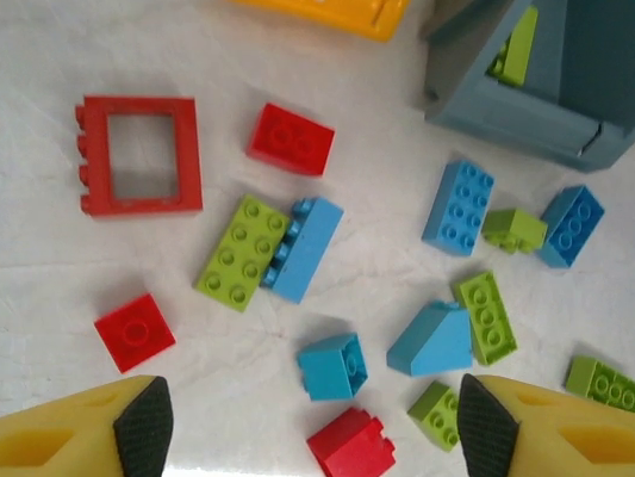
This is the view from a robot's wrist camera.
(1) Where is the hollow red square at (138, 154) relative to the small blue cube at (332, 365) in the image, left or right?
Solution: left
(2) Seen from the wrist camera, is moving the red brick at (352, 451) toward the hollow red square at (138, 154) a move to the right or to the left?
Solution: left
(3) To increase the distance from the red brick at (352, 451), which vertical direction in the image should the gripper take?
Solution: up
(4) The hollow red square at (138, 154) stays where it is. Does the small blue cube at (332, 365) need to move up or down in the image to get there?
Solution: up
